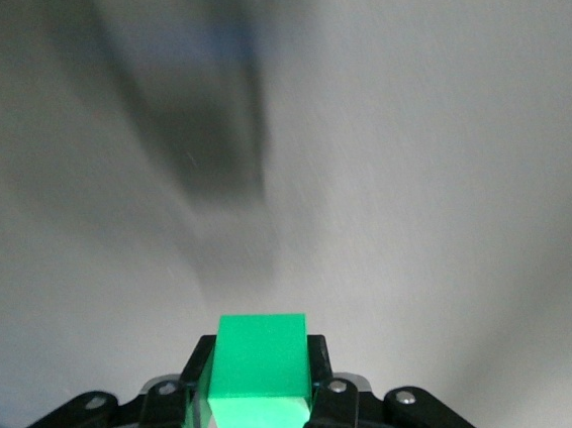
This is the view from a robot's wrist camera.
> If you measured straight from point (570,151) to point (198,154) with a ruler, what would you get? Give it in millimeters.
161
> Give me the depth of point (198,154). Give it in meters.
0.162
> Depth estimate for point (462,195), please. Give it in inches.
7.3
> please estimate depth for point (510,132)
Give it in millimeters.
163
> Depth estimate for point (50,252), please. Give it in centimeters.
19.7
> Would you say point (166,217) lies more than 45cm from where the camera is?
no
